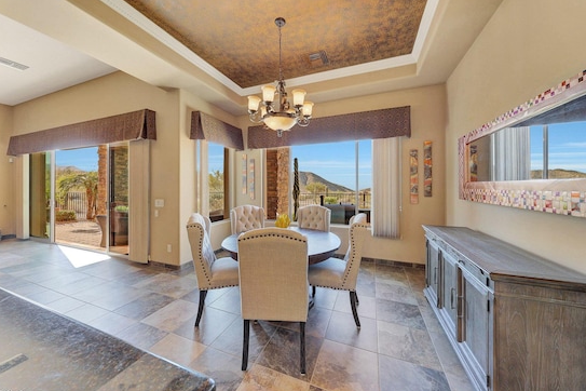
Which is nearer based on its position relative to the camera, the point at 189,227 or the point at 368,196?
the point at 189,227

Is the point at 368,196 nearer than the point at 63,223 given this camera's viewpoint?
Yes

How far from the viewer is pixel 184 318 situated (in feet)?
8.07

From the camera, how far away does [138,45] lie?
251cm

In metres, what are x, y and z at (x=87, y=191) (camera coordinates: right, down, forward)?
(-5.82, -0.14, 6.73)

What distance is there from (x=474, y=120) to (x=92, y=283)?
509 cm

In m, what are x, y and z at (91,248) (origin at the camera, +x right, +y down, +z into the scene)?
(-4.00, 1.04, 4.75)

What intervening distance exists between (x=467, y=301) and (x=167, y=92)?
4.46m

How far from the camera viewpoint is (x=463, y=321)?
1813 mm

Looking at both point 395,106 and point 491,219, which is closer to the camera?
point 491,219

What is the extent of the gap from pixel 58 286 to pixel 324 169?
4.76 metres

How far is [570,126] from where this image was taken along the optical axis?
131 centimetres

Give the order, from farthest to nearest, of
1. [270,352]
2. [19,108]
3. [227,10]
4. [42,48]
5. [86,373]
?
[19,108] > [42,48] > [227,10] > [270,352] > [86,373]

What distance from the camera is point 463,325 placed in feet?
5.95

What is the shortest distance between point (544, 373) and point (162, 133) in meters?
4.60

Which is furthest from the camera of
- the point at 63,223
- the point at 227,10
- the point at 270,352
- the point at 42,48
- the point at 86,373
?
the point at 63,223

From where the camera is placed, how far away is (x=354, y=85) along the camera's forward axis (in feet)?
11.6

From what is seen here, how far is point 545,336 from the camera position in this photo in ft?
4.09

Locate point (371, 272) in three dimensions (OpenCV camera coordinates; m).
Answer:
(1.18, 1.14, 3.62)

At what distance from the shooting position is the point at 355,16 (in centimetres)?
248

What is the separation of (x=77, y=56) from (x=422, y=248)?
603cm

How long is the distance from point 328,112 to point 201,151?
7.52ft

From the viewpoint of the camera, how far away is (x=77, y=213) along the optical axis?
709cm
